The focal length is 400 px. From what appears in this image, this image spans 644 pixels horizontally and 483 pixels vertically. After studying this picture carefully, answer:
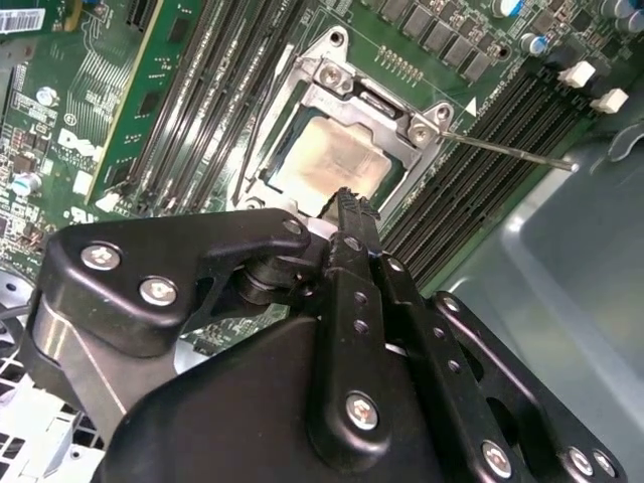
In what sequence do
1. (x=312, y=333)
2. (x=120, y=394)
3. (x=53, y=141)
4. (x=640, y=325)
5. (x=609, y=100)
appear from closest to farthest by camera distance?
(x=120, y=394) → (x=312, y=333) → (x=640, y=325) → (x=609, y=100) → (x=53, y=141)

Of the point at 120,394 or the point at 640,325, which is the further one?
the point at 640,325

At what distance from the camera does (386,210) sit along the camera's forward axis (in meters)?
0.20

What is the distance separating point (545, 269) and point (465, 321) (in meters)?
0.09

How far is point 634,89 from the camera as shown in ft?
0.56

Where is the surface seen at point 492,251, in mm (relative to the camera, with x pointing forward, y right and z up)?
(205, 89, -6)

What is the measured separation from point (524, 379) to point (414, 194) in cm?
11.1

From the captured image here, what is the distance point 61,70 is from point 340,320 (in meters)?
0.16

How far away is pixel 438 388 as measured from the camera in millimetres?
77

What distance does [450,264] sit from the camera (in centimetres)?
21.7

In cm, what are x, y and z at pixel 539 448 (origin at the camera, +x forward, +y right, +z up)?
(8.4, 4.7, -4.5)

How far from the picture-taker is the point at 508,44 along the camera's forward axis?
0.529ft

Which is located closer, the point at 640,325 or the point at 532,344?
the point at 640,325

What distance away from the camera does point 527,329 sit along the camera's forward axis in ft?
0.54

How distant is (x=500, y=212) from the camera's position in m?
0.20

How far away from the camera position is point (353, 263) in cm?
11.5
